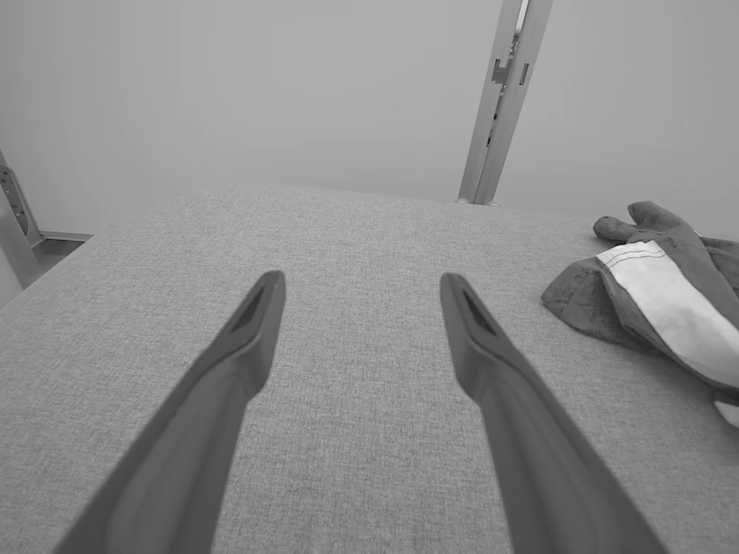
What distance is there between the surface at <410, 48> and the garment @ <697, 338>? Estimated: 59.7 cm.
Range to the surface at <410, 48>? I'd estimate 62.4 cm.
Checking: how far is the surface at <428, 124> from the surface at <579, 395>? About 58.8 cm, straight-line.
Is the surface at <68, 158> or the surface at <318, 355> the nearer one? That's the surface at <318, 355>.
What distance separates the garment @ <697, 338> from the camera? About 22.5 cm.
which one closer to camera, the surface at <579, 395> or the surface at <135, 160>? The surface at <579, 395>, I think.
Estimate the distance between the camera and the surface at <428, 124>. I'd say 69.7 cm.
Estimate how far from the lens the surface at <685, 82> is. Its depth is about 64.0 cm.
